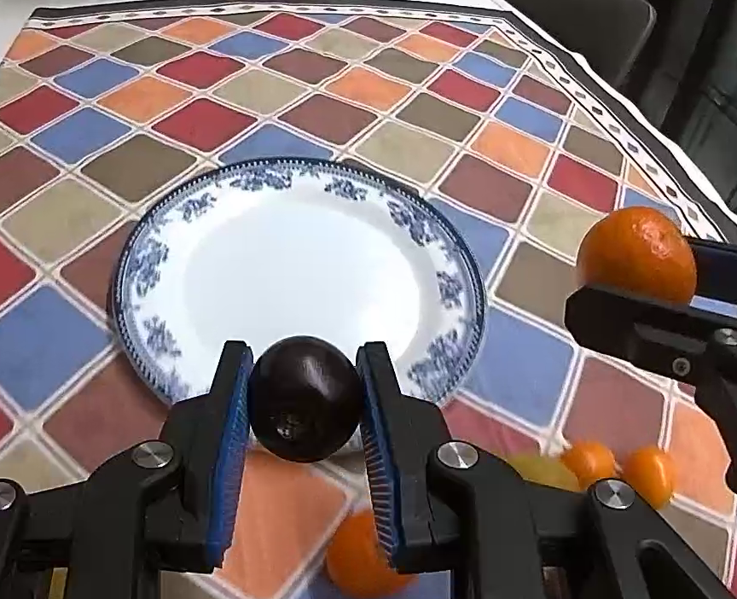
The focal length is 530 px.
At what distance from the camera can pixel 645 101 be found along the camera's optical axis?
150.6 cm

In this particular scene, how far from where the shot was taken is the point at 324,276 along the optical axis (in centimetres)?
31.7

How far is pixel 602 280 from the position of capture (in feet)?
0.45

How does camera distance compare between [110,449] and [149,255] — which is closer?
[110,449]

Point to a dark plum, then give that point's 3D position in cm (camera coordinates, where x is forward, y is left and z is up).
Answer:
[306, 400], at (10.6, 1.2, -2.1)

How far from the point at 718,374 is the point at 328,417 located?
0.09 metres

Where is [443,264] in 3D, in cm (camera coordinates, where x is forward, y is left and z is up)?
(32.9, -4.7, 2.2)

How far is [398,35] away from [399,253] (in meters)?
0.39

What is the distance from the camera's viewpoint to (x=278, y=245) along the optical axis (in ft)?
1.07

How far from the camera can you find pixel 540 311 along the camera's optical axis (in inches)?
13.10

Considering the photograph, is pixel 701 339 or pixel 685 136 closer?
pixel 701 339

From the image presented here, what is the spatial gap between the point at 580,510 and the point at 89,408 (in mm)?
236

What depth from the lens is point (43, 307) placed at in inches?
10.40

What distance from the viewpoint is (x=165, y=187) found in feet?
1.13

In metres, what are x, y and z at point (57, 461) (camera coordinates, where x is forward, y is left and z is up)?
(0.213, 0.146, -0.084)

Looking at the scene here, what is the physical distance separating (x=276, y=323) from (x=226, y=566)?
0.14 metres

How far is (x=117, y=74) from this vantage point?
0.44 metres

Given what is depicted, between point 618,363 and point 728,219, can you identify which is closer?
point 618,363
